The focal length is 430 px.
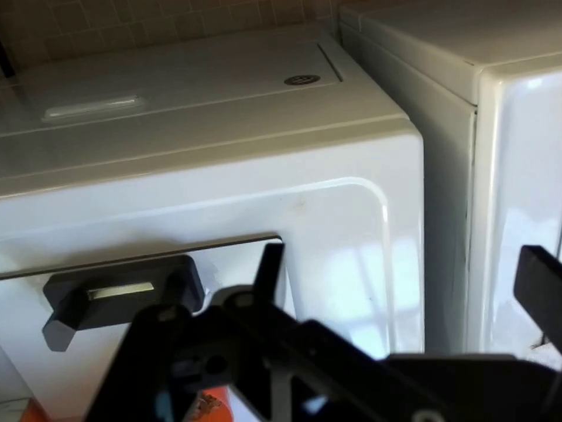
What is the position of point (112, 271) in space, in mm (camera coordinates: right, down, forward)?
(-156, 56, 415)

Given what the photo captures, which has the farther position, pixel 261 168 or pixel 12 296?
pixel 12 296

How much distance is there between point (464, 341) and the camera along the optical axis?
51.8 centimetres

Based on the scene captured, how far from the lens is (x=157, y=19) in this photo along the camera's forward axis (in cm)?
118.7

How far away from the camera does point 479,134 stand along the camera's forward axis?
39.0 centimetres

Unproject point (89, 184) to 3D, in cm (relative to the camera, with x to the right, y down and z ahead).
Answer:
(-16.3, -2.2, 38.4)

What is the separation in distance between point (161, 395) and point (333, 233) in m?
0.337

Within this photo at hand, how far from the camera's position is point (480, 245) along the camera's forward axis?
432 millimetres

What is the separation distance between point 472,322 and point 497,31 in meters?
0.343

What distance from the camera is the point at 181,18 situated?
1183 mm

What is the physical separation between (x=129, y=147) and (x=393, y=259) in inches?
11.30

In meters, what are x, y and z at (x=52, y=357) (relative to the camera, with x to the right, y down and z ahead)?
(-0.236, 0.153, 0.471)

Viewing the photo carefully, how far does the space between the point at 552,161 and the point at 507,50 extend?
11.8cm

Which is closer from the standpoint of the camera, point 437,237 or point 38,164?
point 38,164

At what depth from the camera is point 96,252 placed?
420 millimetres

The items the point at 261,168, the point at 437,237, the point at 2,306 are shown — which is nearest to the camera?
the point at 261,168

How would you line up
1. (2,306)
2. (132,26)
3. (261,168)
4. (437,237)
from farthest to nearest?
1. (132,26)
2. (437,237)
3. (2,306)
4. (261,168)

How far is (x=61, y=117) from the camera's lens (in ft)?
1.958

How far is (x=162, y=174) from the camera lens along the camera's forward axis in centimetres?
38.1

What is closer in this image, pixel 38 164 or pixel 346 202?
pixel 346 202

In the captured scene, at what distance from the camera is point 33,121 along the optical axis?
0.614 m

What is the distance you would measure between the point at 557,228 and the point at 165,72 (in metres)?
0.666

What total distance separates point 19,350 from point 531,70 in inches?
22.05
